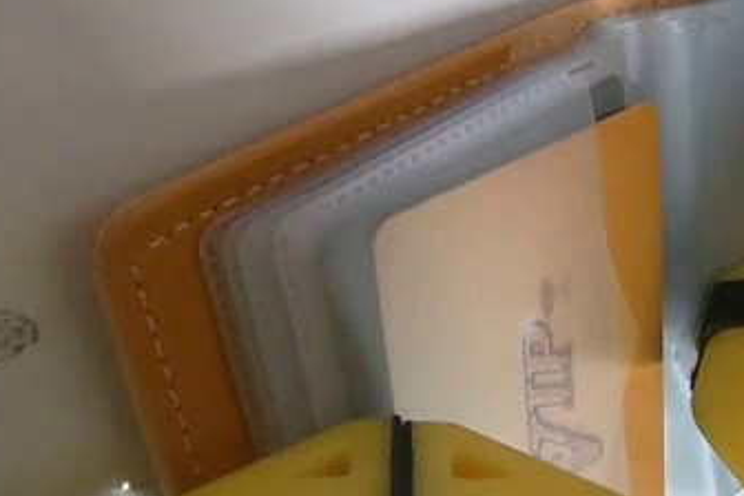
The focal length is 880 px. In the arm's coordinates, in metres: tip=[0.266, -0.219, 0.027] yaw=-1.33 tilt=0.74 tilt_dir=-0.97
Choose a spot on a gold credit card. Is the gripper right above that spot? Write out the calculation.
Gold credit card: at (517, 319)
Going straight down, the gripper lands at: (305, 401)
Error right in the image ≈ 0.025 m
Error up in the image ≈ 0.008 m
Image right, in the arm's axes = (cos(yaw), sin(yaw)) = (cos(-1.33), sin(-1.33)) = (0.238, -0.971)
Image up, in the arm's axes = (-sin(yaw), cos(yaw)) = (0.971, 0.238)
Move = error right * image right + error up * image up = 0.025 * (0.238, -0.971) + 0.008 * (0.971, 0.238) = (0.014, -0.022) m
New position = tip + move = (0.266, -0.219) + (0.014, -0.022) = (0.280, -0.241) m
Distance to move = sqrt(0.014^2 + (-0.022)^2) = 0.026 m
Lined up (within 0.02 m)? 0.026 >= 0.02, so no
